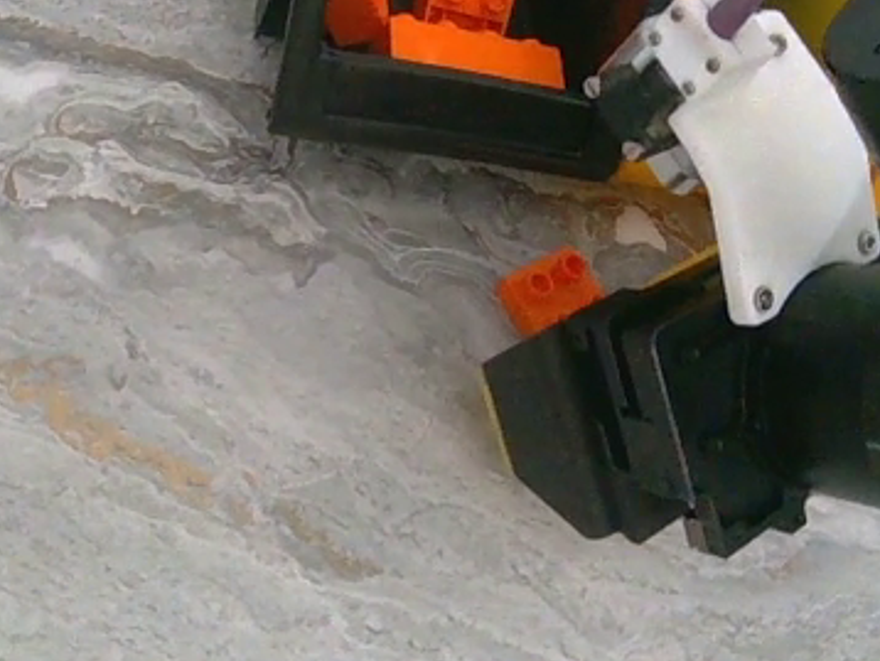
**Question:** Give the horizontal offset in the image from the fingertips to the black bin at pixel (433, 106).
**Answer:** 0.8cm to the right

**Question:** how much further does the gripper need to advance to be level with the black bin at pixel (433, 106)
**Answer:** Approx. 22.4cm

